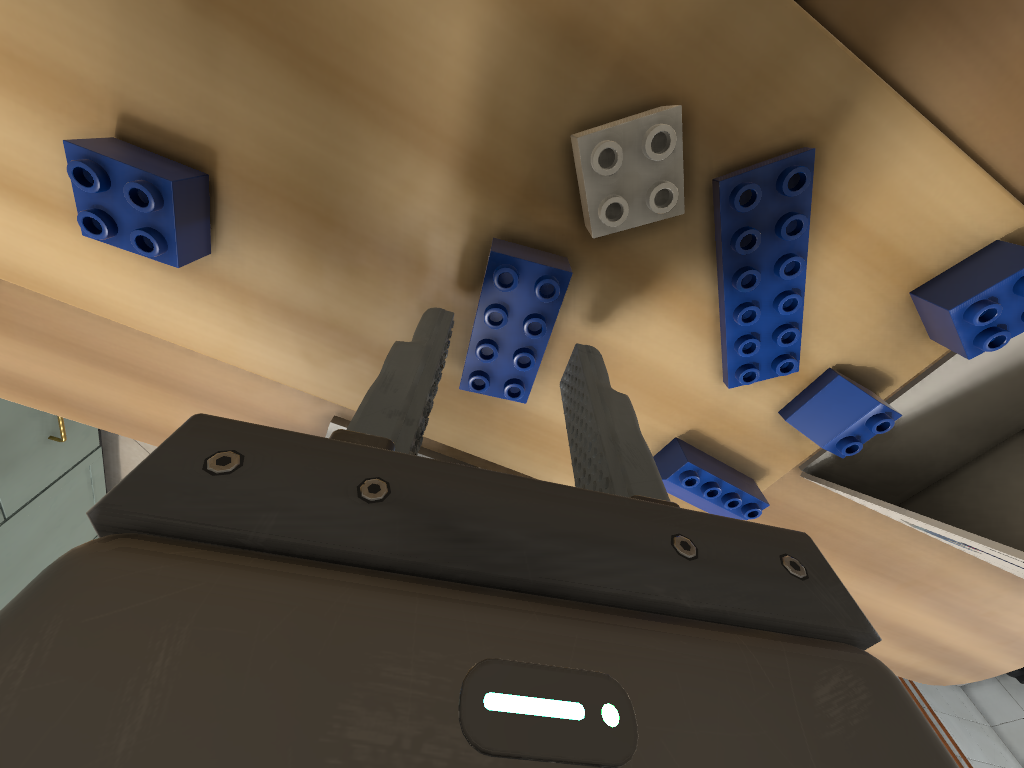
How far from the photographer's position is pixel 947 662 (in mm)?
400

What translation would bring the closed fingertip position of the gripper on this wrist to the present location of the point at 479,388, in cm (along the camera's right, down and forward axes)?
(-1.4, 1.5, 2.1)

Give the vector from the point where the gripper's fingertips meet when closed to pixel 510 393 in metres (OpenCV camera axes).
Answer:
(0.000, 0.018, 0.024)

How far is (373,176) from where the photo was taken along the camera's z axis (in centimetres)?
14.6

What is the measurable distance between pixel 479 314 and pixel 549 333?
29 millimetres

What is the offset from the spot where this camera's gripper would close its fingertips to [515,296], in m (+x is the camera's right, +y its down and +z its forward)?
(0.002, -0.021, 0.000)

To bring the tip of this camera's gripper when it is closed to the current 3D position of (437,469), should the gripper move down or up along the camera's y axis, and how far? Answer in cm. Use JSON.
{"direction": "down", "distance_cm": 2.7}

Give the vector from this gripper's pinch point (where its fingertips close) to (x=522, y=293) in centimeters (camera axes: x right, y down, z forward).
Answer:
(0.5, -2.2, -0.1)

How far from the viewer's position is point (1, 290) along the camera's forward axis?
0.610ft

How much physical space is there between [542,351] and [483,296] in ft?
0.112

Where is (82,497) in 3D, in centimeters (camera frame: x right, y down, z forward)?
(-141.4, 37.4, 129.5)

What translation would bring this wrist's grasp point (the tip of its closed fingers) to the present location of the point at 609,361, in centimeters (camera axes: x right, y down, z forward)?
(4.8, 0.2, 3.8)

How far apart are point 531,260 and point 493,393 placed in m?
0.062

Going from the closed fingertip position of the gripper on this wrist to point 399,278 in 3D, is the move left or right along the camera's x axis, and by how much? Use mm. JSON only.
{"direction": "left", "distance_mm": 47}

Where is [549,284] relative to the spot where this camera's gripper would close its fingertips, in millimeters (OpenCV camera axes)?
(15, -24, -4)

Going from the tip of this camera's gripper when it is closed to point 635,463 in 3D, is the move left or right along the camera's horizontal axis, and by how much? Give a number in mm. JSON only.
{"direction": "right", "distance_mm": 32}

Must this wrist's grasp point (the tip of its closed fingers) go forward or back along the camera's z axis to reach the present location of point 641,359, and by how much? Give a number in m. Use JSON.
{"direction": "forward", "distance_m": 0.037}

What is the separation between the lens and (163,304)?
17.6cm

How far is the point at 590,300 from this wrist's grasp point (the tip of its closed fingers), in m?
0.047

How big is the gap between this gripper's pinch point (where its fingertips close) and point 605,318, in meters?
0.053
